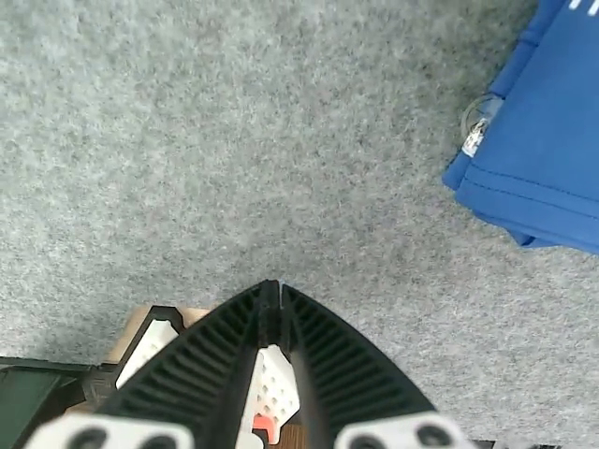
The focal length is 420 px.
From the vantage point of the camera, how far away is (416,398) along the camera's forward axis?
85mm

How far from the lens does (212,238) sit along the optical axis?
0.703 feet

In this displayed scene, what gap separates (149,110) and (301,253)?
0.320 ft

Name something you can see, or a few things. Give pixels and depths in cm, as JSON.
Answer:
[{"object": "blue cotton shirt", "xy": [552, 140], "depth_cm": 15.6}]

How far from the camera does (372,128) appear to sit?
182 millimetres

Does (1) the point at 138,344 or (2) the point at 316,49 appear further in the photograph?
(1) the point at 138,344

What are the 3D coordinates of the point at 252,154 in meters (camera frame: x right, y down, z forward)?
(-0.026, -0.032, 0.191)

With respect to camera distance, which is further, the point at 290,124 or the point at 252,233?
the point at 252,233

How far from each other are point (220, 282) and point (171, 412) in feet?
0.487

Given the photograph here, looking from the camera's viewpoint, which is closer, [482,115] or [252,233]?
[482,115]

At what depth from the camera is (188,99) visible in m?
0.180

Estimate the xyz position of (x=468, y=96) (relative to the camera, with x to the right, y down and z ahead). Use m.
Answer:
(0.065, -0.052, 0.173)

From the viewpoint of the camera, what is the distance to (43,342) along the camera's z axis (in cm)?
25.9

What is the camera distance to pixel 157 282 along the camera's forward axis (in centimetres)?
23.0

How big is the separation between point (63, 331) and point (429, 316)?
21.5cm

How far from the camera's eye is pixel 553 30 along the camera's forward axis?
5.48 inches

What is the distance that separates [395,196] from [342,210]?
0.026 m

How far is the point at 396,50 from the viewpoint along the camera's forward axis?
166 millimetres
